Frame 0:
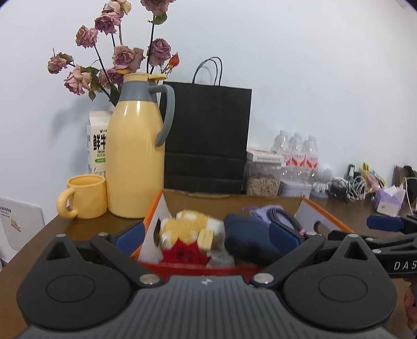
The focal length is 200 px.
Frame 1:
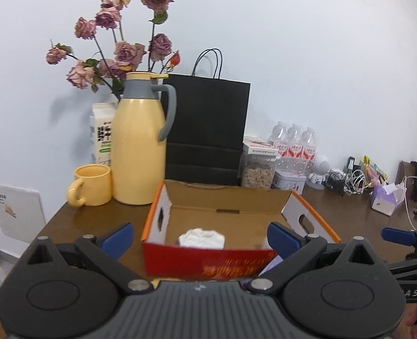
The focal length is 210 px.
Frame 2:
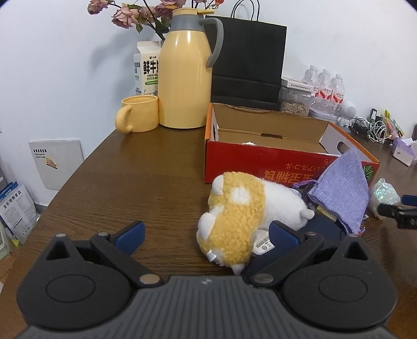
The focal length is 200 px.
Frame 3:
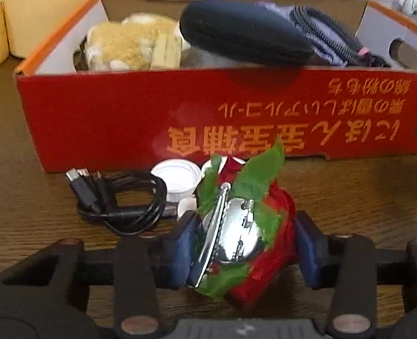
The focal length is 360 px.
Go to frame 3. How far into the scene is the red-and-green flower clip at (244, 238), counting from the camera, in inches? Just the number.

5.2

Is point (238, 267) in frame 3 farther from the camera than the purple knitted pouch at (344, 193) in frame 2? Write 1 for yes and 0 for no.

0

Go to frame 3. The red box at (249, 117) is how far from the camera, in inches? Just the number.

8.1

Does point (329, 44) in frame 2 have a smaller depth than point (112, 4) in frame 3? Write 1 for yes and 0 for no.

0

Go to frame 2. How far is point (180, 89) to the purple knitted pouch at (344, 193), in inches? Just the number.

15.6

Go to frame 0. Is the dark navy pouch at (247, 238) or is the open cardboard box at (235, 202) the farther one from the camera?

open cardboard box

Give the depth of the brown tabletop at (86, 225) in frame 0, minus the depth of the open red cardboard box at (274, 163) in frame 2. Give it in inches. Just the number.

2.7

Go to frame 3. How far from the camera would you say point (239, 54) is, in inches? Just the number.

6.7

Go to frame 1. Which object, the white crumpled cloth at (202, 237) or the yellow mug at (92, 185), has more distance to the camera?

yellow mug

